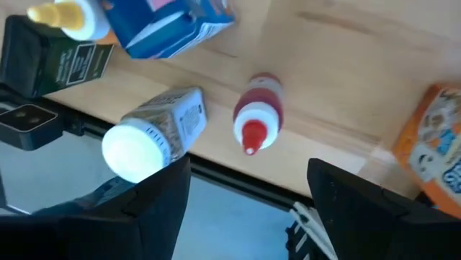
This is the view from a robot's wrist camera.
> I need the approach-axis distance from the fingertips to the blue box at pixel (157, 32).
0.6 in
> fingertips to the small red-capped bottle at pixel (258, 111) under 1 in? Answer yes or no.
No
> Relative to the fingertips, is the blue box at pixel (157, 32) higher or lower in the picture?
Higher
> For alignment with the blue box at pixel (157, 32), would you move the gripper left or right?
Left
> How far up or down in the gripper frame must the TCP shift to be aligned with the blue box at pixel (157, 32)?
Up by 2.3 in
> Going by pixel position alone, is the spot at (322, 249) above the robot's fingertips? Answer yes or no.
No
